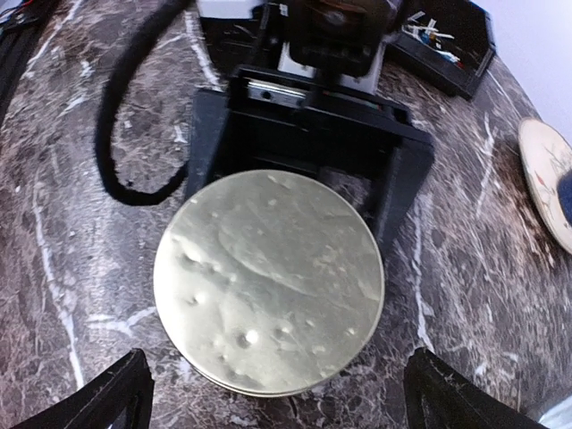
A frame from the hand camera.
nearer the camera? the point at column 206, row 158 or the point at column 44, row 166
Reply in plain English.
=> When the point at column 206, row 158 and the point at column 44, row 166 are compared by distance to the camera, the closer is the point at column 206, row 158.
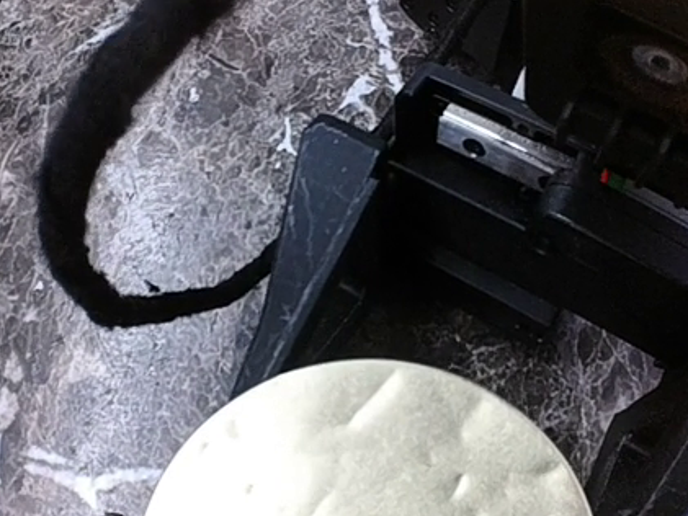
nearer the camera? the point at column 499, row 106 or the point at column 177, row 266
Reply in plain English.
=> When the point at column 499, row 106 and the point at column 177, row 266 are compared by distance to the camera, the closer is the point at column 499, row 106.
